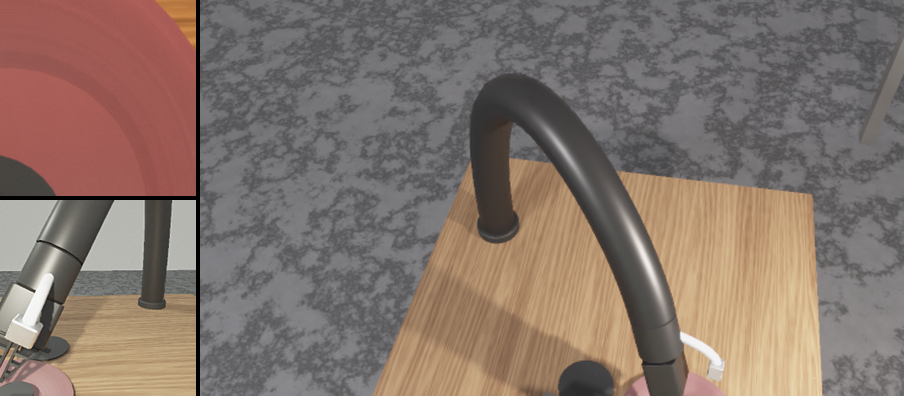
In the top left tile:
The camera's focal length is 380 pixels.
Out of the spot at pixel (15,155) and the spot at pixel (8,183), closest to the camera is the spot at pixel (8,183).
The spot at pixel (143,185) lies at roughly 15.7 centimeters from the camera.
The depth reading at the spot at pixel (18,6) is 12.4 centimeters.
